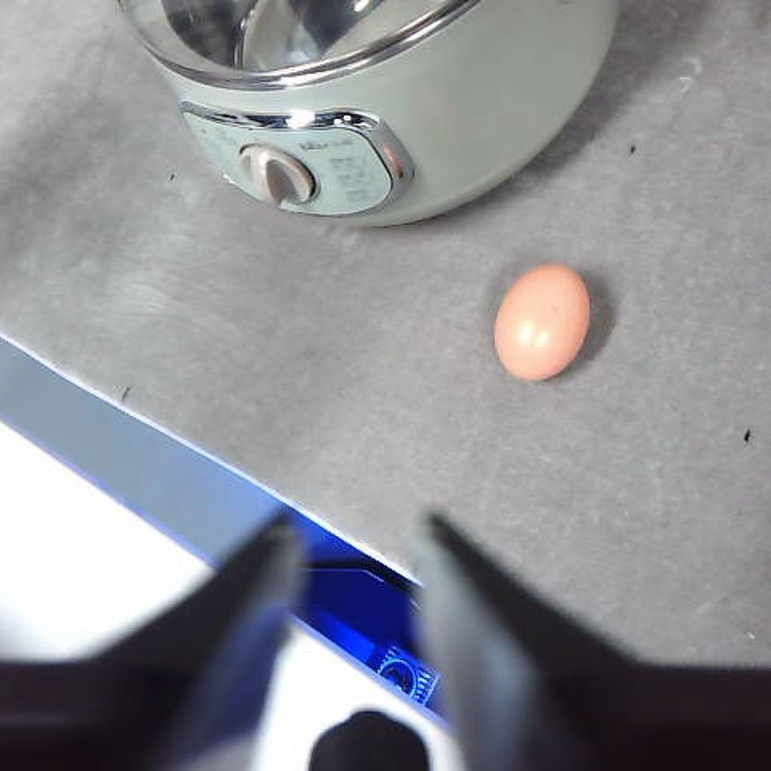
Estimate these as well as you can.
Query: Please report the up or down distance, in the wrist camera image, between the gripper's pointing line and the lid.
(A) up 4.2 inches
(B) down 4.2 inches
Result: A
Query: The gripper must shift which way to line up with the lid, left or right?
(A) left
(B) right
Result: A
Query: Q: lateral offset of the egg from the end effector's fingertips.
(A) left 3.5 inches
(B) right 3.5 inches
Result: B
